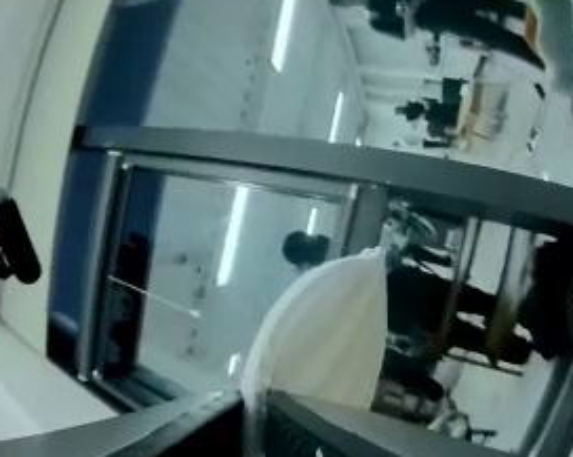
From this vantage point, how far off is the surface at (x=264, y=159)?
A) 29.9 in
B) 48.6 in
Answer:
A
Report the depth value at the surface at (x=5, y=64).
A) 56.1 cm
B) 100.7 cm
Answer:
B
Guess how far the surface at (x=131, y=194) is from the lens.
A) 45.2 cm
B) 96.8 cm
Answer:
B
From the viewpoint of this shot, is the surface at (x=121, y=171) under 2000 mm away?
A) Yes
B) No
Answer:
A
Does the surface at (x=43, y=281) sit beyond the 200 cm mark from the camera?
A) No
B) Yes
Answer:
A
